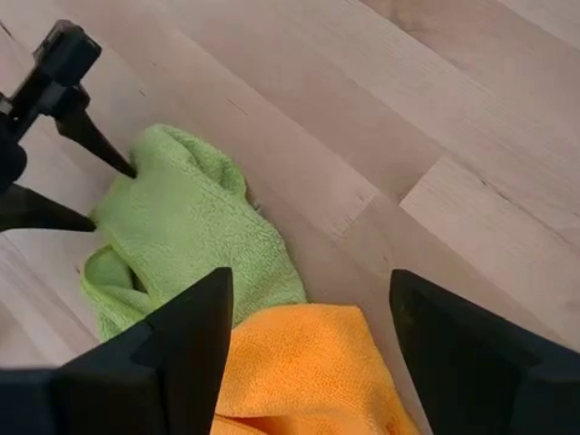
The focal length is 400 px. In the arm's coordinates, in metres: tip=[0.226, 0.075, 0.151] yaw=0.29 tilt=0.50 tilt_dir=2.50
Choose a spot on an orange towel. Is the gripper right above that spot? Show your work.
Orange towel: at (307, 375)
Where the gripper would land: (377, 252)
Error right in the picture ≈ -0.037 m
Error up in the picture ≈ -0.071 m
Picture right, in the arm's axes = (cos(yaw), sin(yaw)) = (cos(0.29), sin(0.29)) = (0.958, 0.286)
Picture up, in the arm's axes = (-sin(yaw), cos(yaw)) = (-0.286, 0.958)
Move = error right × picture right + error up × picture up = -0.037 × (0.958, 0.286) + (-0.071) × (-0.286, 0.958) = (-0.015, -0.079) m
Target = tip + move = (0.226, 0.075) + (-0.015, -0.079) = (0.211, -0.004) m
Length of the move = √((-0.015)² + (-0.079)²) = 0.080 m
Lined up (within 0.02 m)? 0.080 ≥ 0.02, so no
